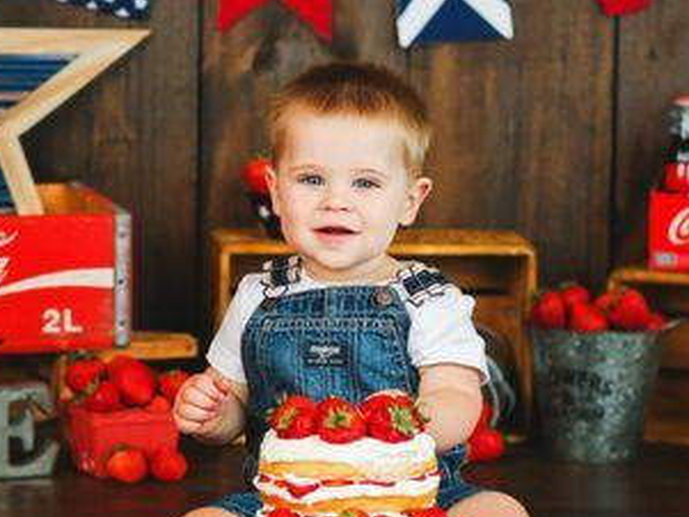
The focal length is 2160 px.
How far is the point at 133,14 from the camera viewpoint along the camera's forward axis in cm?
390

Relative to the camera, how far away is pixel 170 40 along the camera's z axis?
155 inches

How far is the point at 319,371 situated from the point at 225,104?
149 centimetres

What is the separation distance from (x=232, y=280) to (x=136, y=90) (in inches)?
16.4

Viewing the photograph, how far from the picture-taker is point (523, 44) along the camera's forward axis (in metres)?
4.01

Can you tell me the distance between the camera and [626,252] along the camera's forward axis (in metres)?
4.07

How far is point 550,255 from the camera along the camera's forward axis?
4.07m

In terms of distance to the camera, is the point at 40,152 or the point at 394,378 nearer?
the point at 394,378

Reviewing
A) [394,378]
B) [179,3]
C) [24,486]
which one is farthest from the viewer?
[179,3]

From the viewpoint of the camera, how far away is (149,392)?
3.44 m

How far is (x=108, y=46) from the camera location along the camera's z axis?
3.75 metres

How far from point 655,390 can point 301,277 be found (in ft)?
4.66

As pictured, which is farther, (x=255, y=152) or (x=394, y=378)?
(x=255, y=152)

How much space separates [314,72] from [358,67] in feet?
0.17

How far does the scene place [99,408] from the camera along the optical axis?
3417mm

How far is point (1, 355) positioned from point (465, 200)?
905mm

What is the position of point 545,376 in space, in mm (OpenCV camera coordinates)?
(340, 199, 3642)

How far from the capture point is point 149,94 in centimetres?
395

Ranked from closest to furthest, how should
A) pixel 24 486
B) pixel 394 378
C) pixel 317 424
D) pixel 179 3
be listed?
pixel 317 424, pixel 394 378, pixel 24 486, pixel 179 3

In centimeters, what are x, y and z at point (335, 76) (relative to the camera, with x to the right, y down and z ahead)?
(-1, -21, 246)

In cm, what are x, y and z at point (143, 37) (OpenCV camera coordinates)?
(-35, -39, 378)

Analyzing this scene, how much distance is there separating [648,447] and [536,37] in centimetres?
80

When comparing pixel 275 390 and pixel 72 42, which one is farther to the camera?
pixel 72 42
